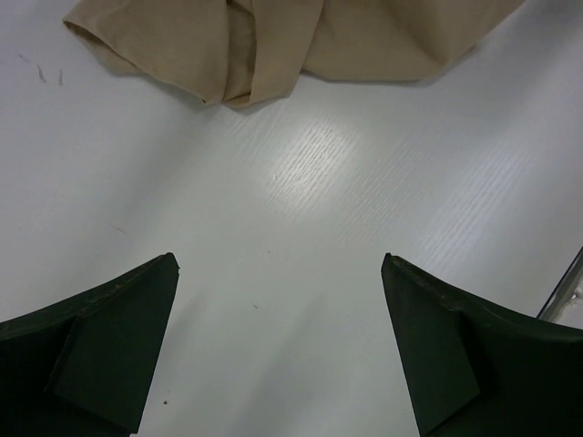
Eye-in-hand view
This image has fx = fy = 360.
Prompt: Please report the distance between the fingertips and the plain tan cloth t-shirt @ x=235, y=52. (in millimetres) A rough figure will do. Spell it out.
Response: two hundred twenty-four millimetres

